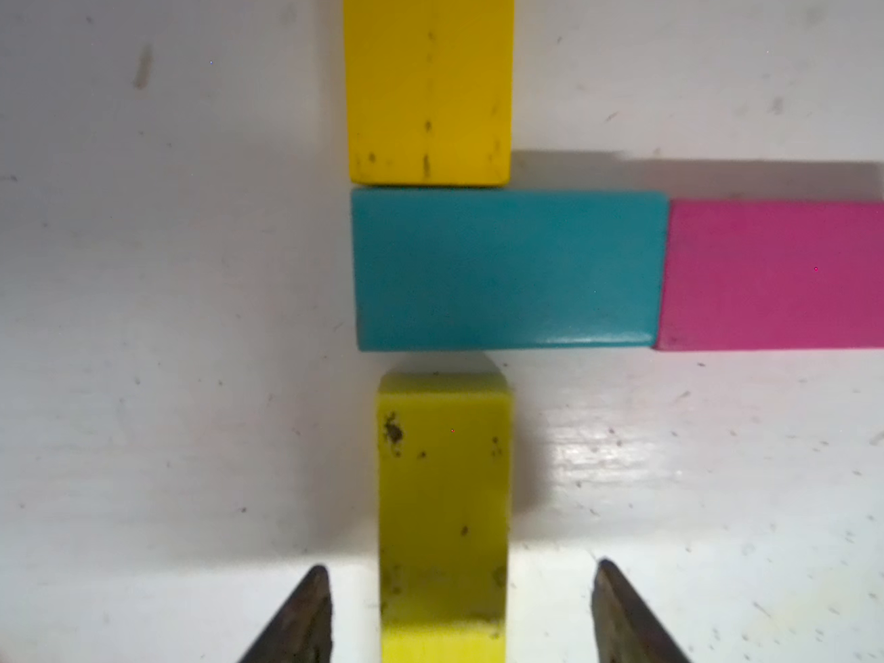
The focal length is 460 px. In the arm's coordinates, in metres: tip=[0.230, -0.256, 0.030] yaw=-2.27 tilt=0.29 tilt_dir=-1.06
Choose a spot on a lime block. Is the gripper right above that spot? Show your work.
Lime block: at (442, 474)
Spot straight below the gripper: (456, 573)
Error right in the image ≈ -0.002 m
Error up in the image ≈ 0.021 m
Image right, in the arm's axes = (cos(yaw), sin(yaw)) = (cos(-2.27), sin(-2.27)) = (-0.644, -0.765)
Image up, in the arm's axes = (-sin(yaw), cos(yaw)) = (0.765, -0.644)
Move = error right * image right + error up * image up = -0.002 * (-0.644, -0.765) + 0.021 * (0.765, -0.644) = (0.017, -0.012) m
New position = tip + move = (0.230, -0.256) + (0.017, -0.012) = (0.247, -0.268) m
Distance to move = sqrt(0.017^2 + (-0.012)^2) = 0.021 m
Lined up (within 0.02 m)? 0.021 >= 0.02, so no
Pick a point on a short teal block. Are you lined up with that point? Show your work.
Short teal block: at (507, 270)
Spot straight below the gripper: (456, 573)
Error right in the image ≈ 0.010 m
Error up in the image ≈ 0.061 m
Image right, in the arm's axes = (cos(yaw), sin(yaw)) = (cos(-2.27), sin(-2.27)) = (-0.644, -0.765)
Image up, in the arm's axes = (-sin(yaw), cos(yaw)) = (0.765, -0.644)
Move = error right * image right + error up * image up = 0.010 * (-0.644, -0.765) + 0.061 * (0.765, -0.644) = (0.040, -0.047) m
New position = tip + move = (0.230, -0.256) + (0.040, -0.047) = (0.270, -0.303) m
Distance to move = sqrt(0.040^2 + (-0.047)^2) = 0.062 m
Lined up (within 0.02 m)? 0.062 >= 0.02, so no
